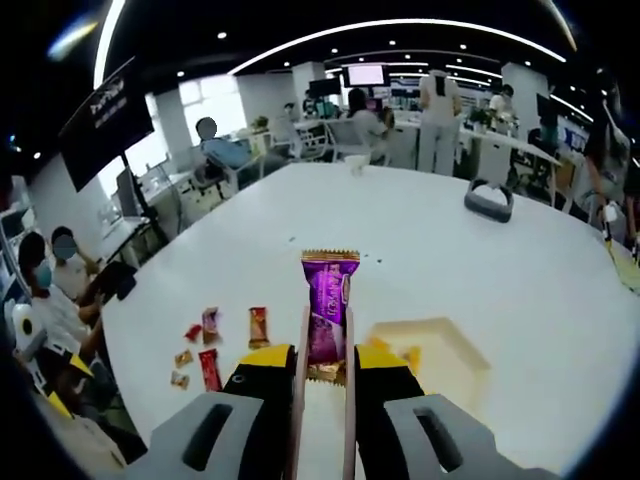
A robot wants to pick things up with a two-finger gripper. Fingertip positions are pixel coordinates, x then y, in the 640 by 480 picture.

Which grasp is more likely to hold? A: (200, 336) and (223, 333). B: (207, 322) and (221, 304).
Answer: A

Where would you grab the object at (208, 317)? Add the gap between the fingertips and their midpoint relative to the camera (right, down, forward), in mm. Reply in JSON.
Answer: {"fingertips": [[198, 329], [226, 324]], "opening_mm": 68, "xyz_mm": [-215, 153, 347]}

